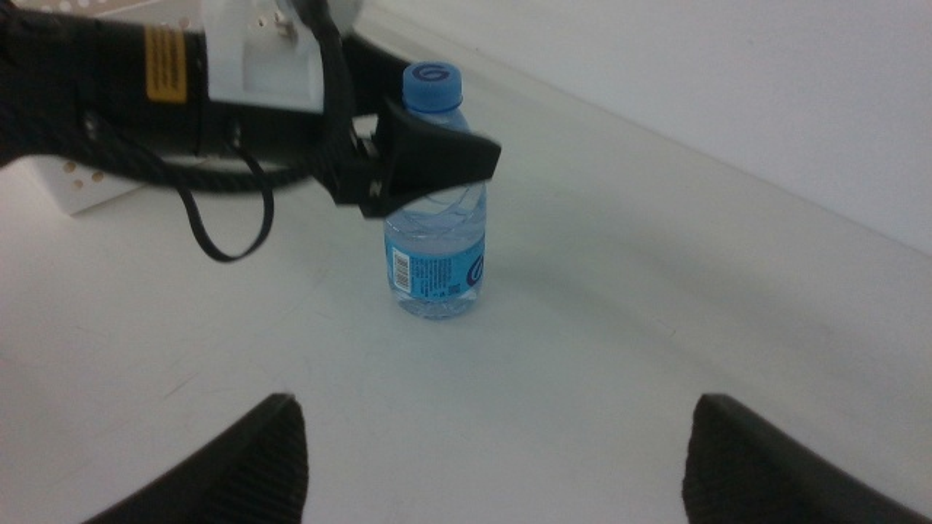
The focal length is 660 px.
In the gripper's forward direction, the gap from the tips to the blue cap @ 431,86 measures 0.241 meters.
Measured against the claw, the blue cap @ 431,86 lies left.
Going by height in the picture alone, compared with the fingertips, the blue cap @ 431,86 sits higher.
